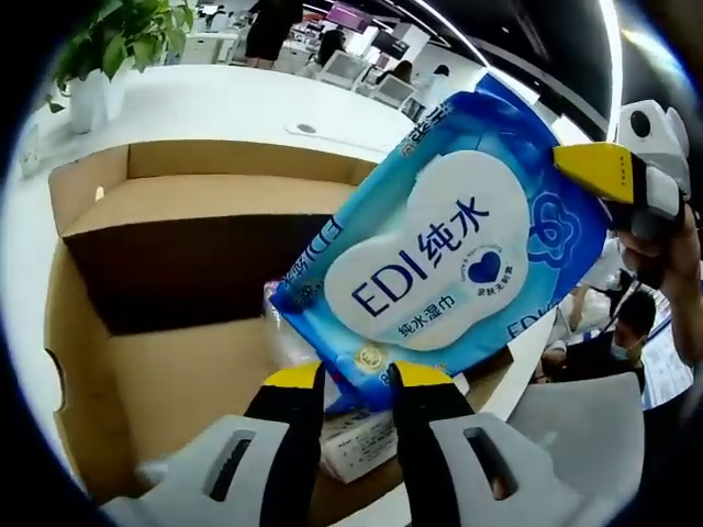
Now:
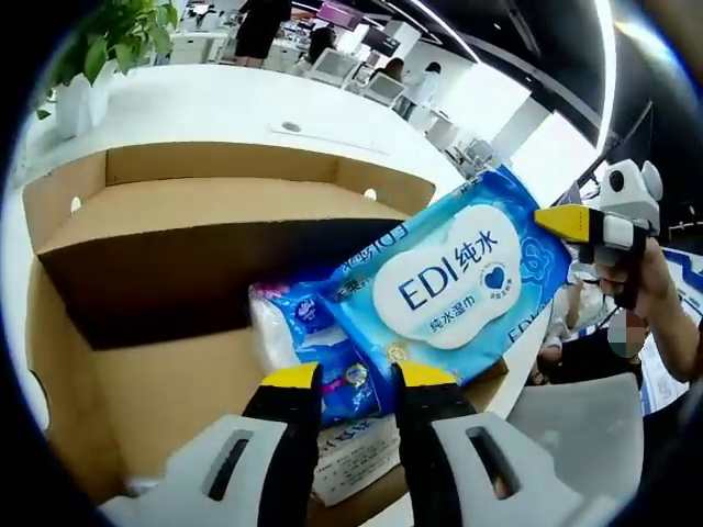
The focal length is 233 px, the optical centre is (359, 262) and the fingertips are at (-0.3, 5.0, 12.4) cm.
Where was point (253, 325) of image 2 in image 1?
[266, 315]
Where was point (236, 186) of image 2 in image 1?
[255, 183]
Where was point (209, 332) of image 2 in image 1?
[223, 320]
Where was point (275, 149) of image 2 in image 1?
[289, 149]
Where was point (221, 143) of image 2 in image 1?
[237, 142]
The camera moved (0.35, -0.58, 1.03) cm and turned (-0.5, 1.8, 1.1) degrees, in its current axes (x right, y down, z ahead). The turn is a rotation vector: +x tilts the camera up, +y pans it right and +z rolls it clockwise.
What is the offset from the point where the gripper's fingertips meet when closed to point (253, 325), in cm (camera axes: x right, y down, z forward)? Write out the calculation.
In image 1: (266, 315)
Lens distortion: too large to triangulate
Estimated depth ≈ 14.6 cm
Right of the camera ≈ -7.4 cm
Down from the camera ≈ 4.4 cm
Offset = (right, down, depth) - fingertips = (-7.4, 4.4, 14.6) - (-0.3, 5.0, 12.4) = (-7.1, -0.6, 2.2) cm
If I closed now, would that point be between the fingertips? no
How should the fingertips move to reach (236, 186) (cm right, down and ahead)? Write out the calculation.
In image 1: (255, 183)
Lens distortion: too large to triangulate
Estimated depth ≈ 18.5 cm
Right of the camera ≈ -11.4 cm
Down from the camera ≈ -7.0 cm
Offset = (right, down, depth) - fingertips = (-11.4, -7.0, 18.5) - (-0.3, 5.0, 12.4) = (-11.1, -12.0, 6.1) cm
If I closed now, would that point be between the fingertips? no
